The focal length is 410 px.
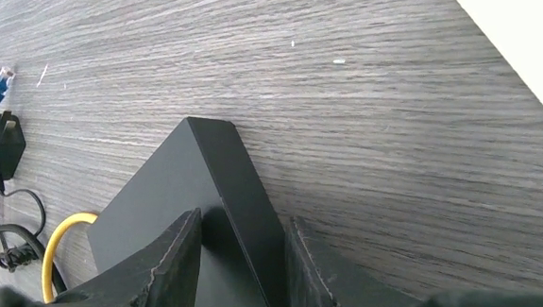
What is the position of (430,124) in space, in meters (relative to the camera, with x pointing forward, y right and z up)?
(0.125, 0.047, 0.009)

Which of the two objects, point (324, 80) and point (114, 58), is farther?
point (114, 58)

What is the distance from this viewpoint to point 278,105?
0.162 m

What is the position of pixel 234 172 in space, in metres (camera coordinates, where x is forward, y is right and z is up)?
(0.156, -0.014, -0.007)

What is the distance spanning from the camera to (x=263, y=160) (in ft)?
0.545

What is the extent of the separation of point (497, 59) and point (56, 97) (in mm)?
284

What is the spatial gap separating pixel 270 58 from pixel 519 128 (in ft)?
0.299

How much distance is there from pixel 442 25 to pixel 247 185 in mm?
84

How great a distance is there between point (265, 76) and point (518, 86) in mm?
89

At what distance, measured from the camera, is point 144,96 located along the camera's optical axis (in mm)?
221

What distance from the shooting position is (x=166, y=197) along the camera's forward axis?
0.162m

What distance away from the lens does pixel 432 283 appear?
0.403 ft

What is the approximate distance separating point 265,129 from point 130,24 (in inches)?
4.69

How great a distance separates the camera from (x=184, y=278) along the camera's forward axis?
103 millimetres

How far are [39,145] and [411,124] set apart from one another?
29.2 centimetres

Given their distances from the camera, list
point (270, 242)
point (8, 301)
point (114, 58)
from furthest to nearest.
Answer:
point (114, 58)
point (270, 242)
point (8, 301)

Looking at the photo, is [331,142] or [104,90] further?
[104,90]

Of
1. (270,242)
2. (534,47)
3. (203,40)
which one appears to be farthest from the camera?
(203,40)

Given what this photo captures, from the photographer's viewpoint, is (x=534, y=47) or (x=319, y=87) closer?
(x=534, y=47)

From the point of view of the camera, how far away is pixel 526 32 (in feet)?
0.360

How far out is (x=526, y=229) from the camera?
10.9cm

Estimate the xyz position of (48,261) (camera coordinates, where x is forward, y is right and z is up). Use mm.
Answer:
(277, -159, -77)

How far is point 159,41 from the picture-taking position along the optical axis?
0.699 ft
